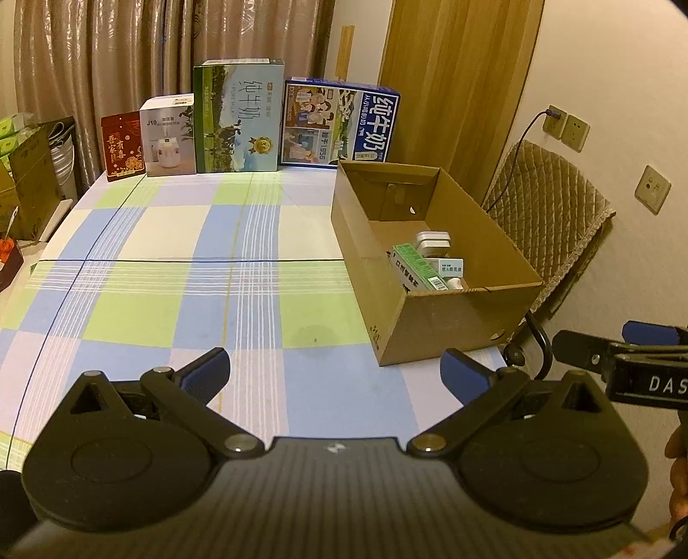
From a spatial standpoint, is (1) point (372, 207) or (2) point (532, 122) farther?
(2) point (532, 122)

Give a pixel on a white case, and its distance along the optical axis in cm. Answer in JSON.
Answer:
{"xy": [433, 237], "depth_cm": 52.3}

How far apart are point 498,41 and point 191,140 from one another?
914 mm

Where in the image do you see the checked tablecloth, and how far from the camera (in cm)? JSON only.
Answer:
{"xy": [181, 275], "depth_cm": 46.9}

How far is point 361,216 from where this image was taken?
0.421 m

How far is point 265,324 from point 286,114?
20.84 inches

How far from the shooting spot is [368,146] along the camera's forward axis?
78.0cm

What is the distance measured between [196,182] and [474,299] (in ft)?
2.090

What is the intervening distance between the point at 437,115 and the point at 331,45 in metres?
0.742

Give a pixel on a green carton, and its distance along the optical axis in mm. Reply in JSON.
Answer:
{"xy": [419, 268], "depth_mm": 412}

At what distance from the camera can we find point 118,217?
0.551 metres

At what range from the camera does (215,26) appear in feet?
3.654

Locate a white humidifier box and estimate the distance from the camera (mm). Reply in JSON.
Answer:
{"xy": [169, 135], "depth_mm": 628}

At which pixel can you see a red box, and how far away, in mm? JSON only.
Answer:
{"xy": [123, 146], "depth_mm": 614}

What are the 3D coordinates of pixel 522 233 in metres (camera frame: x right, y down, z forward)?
(0.552, -0.118, 0.835)

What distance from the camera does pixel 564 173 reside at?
0.680 m

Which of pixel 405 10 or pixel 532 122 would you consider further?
pixel 532 122

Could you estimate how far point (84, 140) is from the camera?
3.984ft

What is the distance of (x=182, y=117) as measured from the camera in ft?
1.991

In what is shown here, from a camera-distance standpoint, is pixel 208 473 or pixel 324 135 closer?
pixel 208 473

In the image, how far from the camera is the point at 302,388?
1.182ft

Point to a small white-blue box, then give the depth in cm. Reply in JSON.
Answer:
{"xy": [450, 266], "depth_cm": 42.0}

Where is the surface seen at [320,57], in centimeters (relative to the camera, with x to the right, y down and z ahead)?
(-7.8, -106.6, 133.6)
